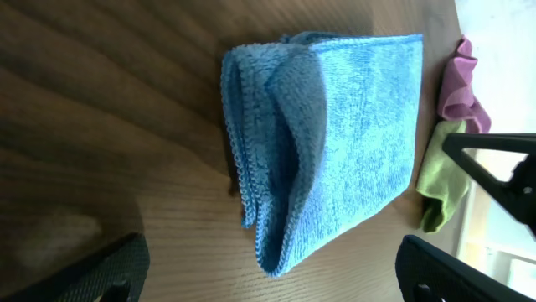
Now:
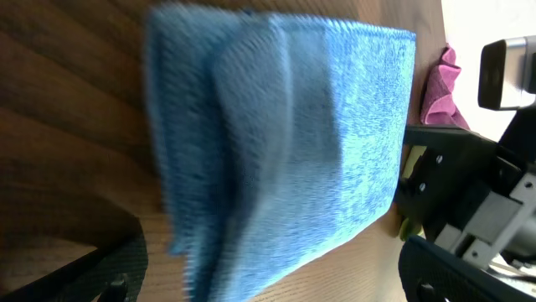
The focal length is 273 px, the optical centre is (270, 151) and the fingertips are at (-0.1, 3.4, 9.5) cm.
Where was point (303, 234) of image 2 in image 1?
[340, 208]
